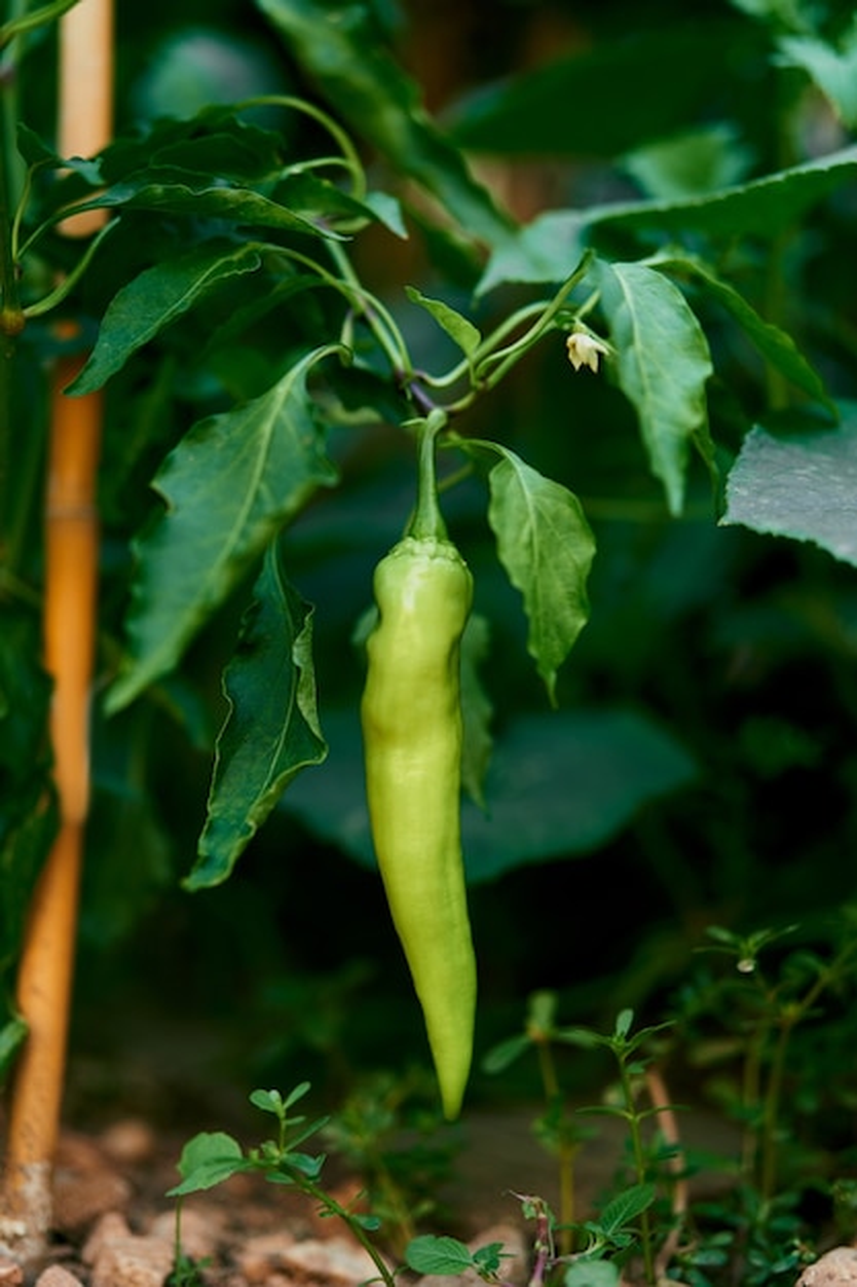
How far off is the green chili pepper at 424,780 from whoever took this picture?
55.5 cm
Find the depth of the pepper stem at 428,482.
55.4 cm
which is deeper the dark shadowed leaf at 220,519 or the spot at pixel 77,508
The spot at pixel 77,508
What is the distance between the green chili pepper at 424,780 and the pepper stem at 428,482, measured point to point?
7.4 cm
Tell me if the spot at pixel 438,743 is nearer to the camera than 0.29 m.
No
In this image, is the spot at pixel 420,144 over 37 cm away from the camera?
Yes
